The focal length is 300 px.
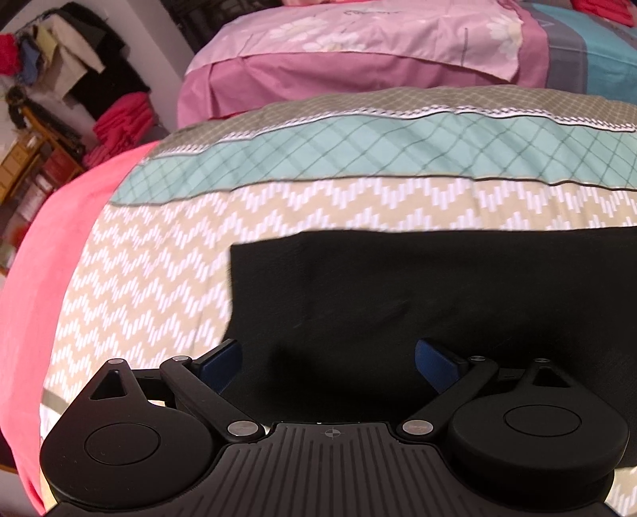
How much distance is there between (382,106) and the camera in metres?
0.266

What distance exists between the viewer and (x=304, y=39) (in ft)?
1.857

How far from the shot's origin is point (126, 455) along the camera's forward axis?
4.2cm

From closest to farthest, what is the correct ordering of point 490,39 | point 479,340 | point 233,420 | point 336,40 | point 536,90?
point 233,420 → point 479,340 → point 536,90 → point 490,39 → point 336,40

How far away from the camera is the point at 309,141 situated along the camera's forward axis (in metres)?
0.261

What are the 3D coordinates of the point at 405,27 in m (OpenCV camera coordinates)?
(0.170, -0.539, 0.483)

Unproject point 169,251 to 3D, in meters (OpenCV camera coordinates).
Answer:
(-0.158, -0.017, 0.263)

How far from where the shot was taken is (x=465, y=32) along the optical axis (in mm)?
440

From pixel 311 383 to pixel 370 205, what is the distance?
13.7 centimetres

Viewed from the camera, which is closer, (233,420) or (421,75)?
(233,420)

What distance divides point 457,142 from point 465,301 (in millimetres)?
141

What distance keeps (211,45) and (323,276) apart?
2.970ft

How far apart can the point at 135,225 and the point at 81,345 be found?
0.158 m

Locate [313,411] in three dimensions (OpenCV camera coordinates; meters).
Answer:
(-0.009, 0.086, 0.163)

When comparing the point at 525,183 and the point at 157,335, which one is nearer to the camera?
the point at 525,183

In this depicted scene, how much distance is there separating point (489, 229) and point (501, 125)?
0.383 feet

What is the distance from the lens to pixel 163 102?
1366mm

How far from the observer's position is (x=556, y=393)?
5.8cm

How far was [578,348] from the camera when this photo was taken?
129 mm

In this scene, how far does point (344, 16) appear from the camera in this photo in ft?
1.950

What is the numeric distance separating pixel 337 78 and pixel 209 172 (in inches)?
18.67

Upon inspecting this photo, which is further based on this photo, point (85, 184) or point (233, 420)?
point (85, 184)

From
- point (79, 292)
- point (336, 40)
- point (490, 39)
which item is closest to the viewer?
point (79, 292)
